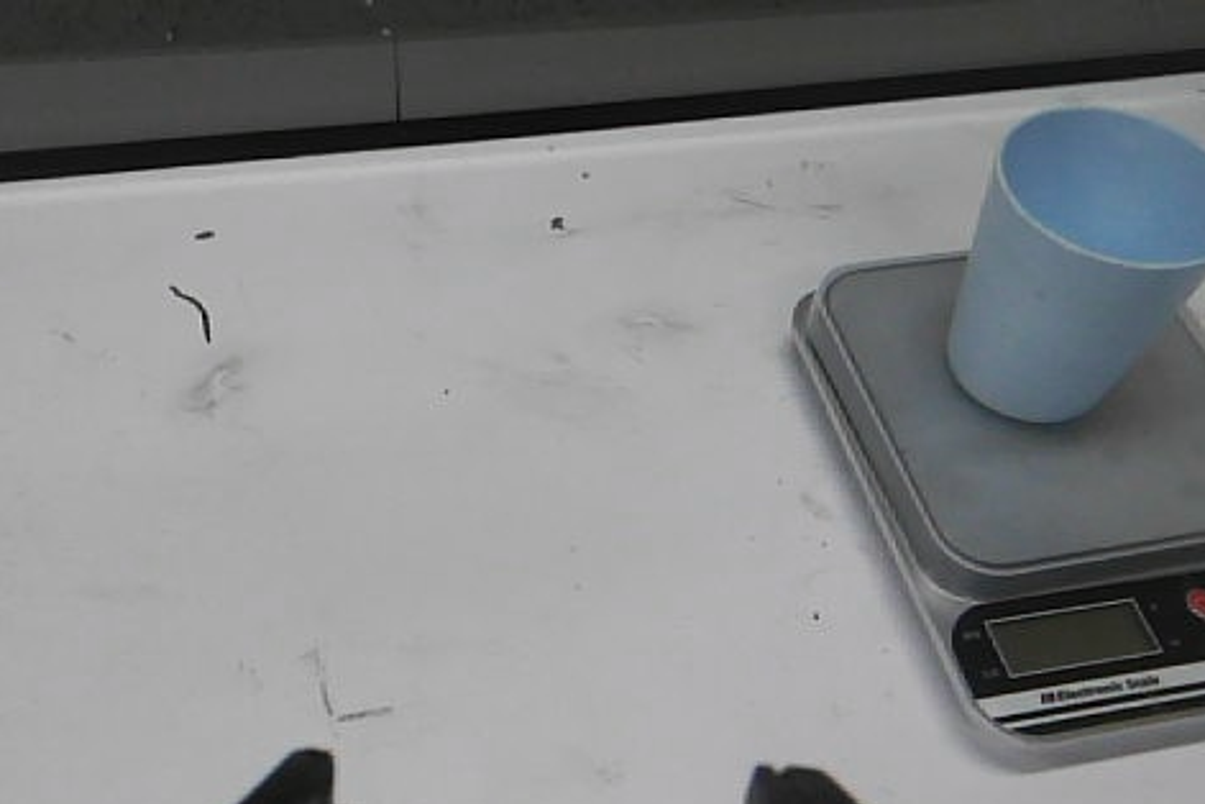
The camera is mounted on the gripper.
* **depth to the cup:** 42 centimeters
* **true width of the cup:** 7 centimeters
* **depth reading for the scale:** 42 centimeters
* **est. distance the cup @ (1109, 216) to the scale @ (1119, 587):** 12 centimeters
